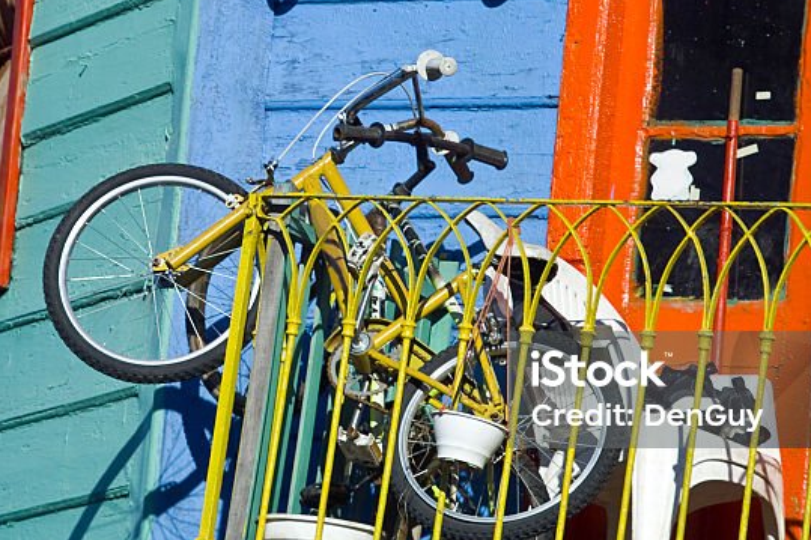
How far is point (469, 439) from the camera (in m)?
12.953
